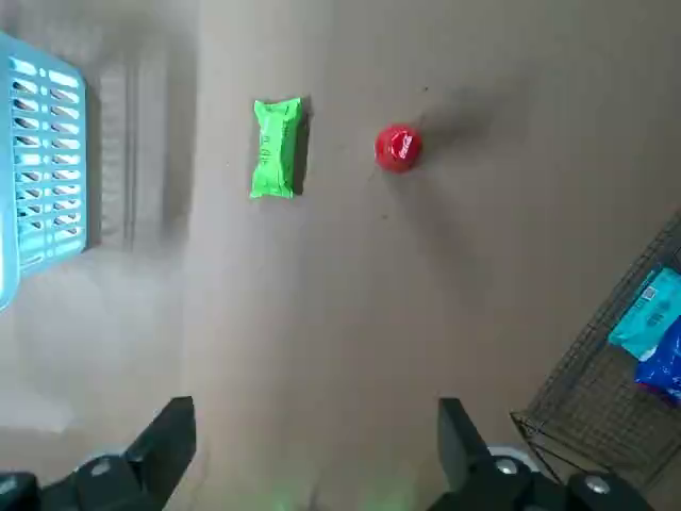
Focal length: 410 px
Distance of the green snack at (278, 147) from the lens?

50.8 centimetres

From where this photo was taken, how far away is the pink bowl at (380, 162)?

I can't see the pink bowl here.

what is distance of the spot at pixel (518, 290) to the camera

56.6 centimetres

